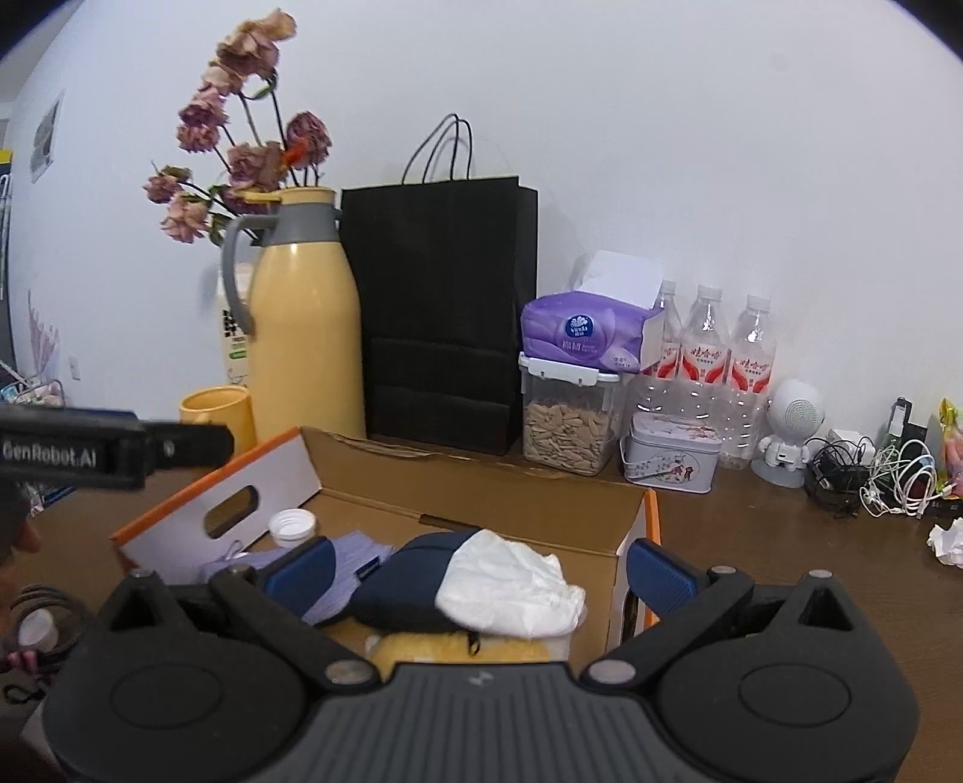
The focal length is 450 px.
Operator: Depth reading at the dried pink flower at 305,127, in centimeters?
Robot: 40.5 cm
